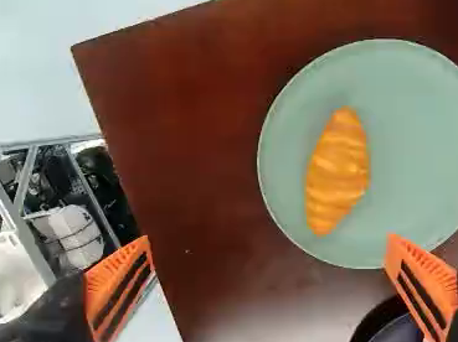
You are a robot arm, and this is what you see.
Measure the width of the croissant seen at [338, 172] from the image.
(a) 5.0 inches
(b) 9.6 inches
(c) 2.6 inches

c

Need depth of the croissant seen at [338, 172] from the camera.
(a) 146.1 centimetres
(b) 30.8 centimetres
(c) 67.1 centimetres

b

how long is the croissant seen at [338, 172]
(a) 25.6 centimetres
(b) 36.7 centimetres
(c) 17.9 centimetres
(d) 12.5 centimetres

d

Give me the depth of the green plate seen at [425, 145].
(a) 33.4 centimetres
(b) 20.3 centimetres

a

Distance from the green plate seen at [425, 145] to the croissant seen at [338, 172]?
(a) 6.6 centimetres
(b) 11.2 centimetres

b

